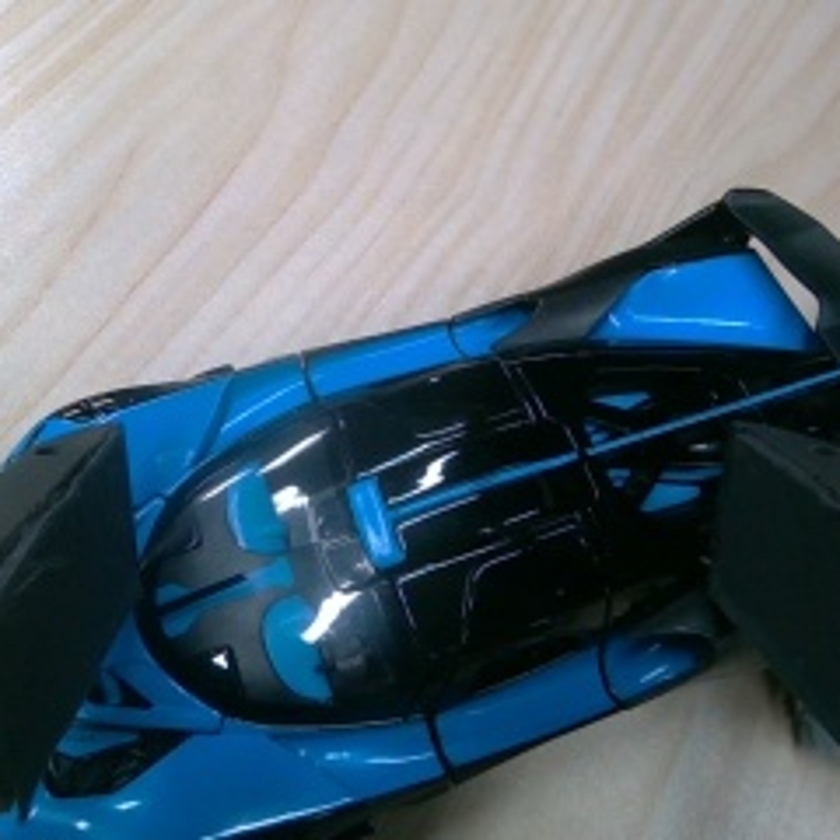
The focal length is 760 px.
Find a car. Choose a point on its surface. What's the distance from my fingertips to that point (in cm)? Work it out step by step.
Where the fingertips would meet: pixel (411, 470), depth ≈ 11.4 cm
Car: pixel (425, 491), depth ≈ 9.7 cm
Forward = object depth − fingertip depth = 9.7 − 11.4 = -1.7 cm
Right of the fingertips ≈ 0.0 cm
Down from the fingertips ≈ 0.2 cm
Straight-line distance = √(forward² + right² + down²) = √((-1.7)² + 0.0² + 0.2²) = 1.7 cm
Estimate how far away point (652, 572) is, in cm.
9.9
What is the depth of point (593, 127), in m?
0.172
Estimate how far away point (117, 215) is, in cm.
15.4
